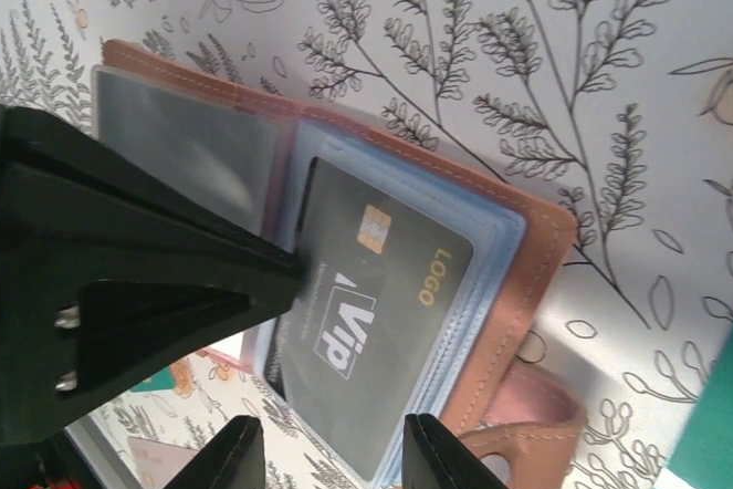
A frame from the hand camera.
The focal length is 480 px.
[request] If the arm jogs its gripper a bit to the right in the camera image, does that move it toward or away from the teal-green card located at (x=726, y=480)?
[reply] toward
[request] With the picture turned half a revolution, where would the teal-green card located at (x=726, y=480) lie relative to the gripper, right or left?
[reply] left
